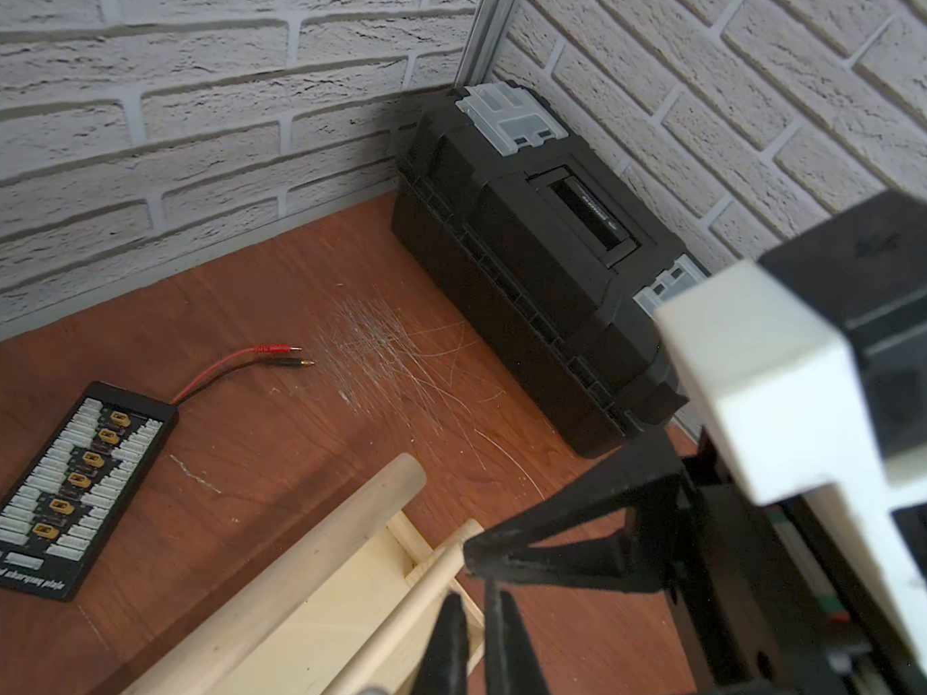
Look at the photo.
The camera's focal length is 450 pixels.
the black connector board at 36,546 measured width: 7.5 cm.
range to the black connector board at 36,546: 31.5 cm.
